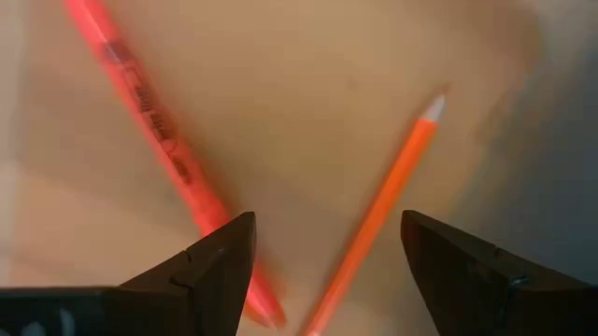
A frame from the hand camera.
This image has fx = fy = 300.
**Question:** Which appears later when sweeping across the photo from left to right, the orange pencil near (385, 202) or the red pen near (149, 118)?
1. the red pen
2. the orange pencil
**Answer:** 2.

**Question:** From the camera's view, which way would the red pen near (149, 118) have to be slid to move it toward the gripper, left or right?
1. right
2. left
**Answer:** 1.

